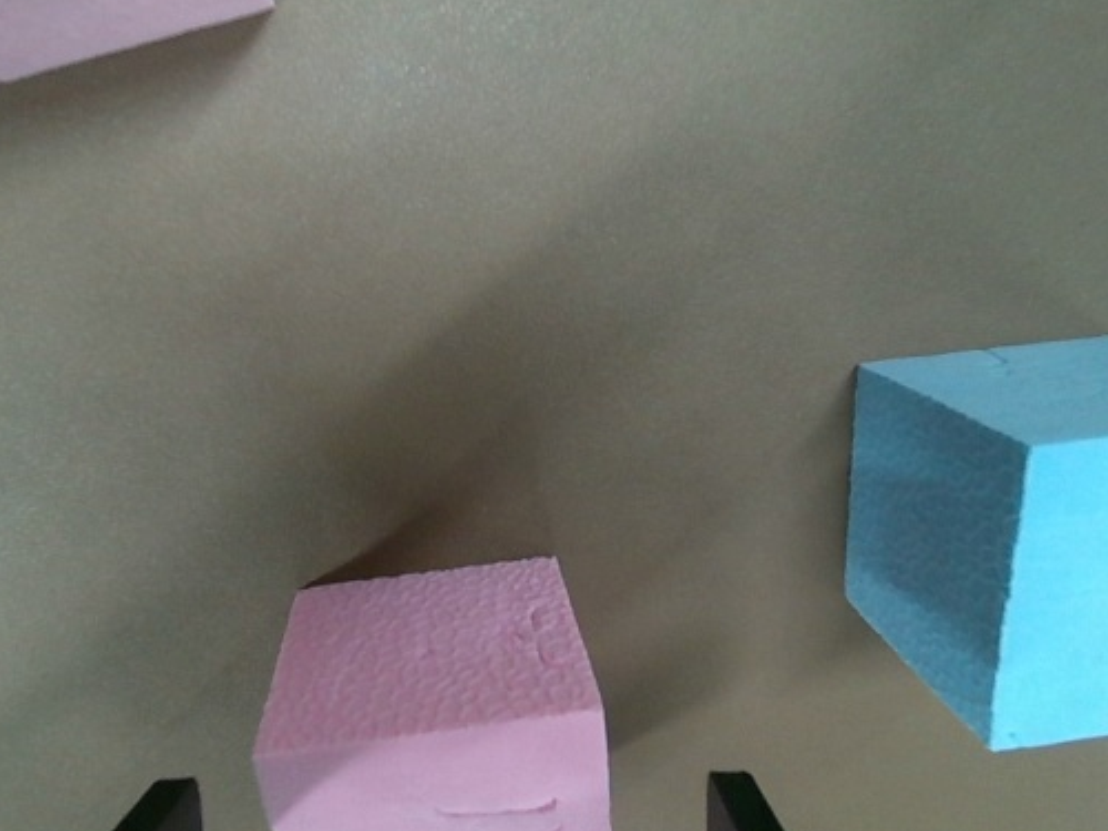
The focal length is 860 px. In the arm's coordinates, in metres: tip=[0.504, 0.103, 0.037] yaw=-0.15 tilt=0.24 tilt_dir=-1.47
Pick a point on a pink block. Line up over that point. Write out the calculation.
Pink block: pixel (431, 745)
Spot straight below the gripper: (456, 789)
Error right in the image ~ -0.003 m
Error up in the image ~ 0.023 m
Image right, in the arm's axes = (cos(yaw), sin(yaw)) = (cos(-0.15), sin(-0.15)) = (0.989, -0.149)
Image up, in the arm's axes = (-sin(yaw), cos(yaw)) = (0.149, 0.989)
Move = error right * image right + error up * image up = -0.003 * (0.989, -0.149) + 0.023 * (0.149, 0.989) = (0.000, 0.023) m
New position = tip + move = (0.504, 0.103) + (0.000, 0.023) = (0.504, 0.126) m
Distance to move = sqrt(0.000**2 + 0.023**2) = 0.023 m
Lined up already (within 0.02 m)? 0.023 >= 0.02, so no
